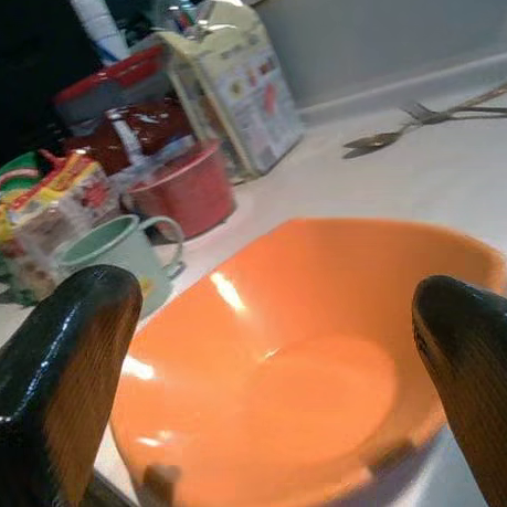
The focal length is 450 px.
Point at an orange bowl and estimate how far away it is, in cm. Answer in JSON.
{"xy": [303, 363], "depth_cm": 26.7}
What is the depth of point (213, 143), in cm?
52.8
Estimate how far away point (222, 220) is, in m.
0.518
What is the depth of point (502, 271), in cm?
18.1
